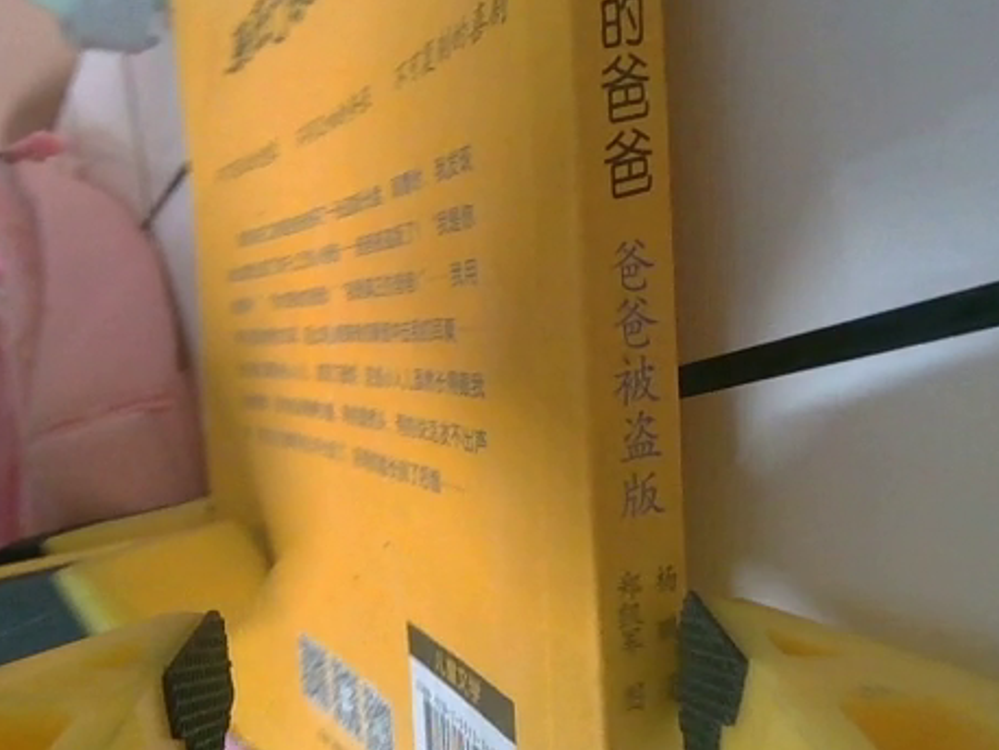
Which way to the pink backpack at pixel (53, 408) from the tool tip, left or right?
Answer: left
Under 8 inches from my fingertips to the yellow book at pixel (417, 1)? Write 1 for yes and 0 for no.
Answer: 1
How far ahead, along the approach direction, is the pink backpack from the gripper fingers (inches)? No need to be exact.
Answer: around 6 inches
